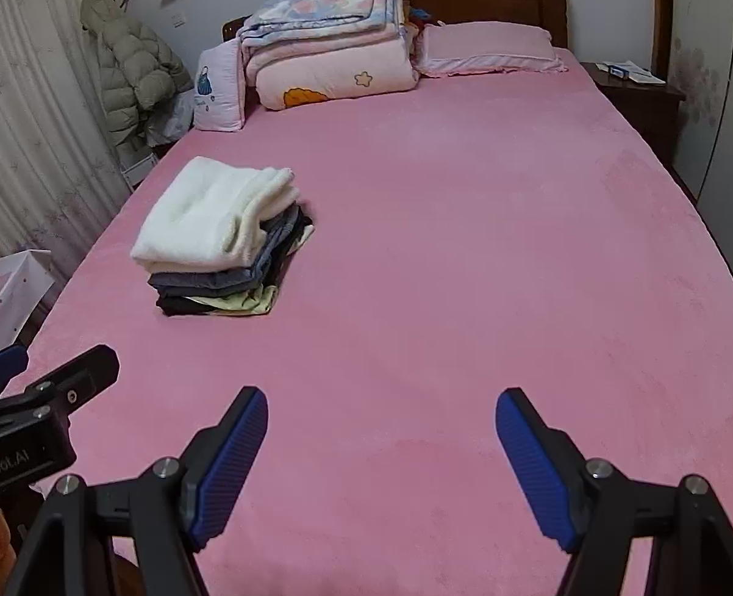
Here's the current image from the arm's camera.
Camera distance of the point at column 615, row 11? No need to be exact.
46 inches
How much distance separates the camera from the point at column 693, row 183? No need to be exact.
49 inches
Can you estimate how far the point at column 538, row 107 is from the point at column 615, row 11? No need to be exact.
45 inches
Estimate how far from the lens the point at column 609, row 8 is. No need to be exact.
46 inches
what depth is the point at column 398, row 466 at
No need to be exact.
16 inches
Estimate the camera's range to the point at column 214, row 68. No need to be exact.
47 inches
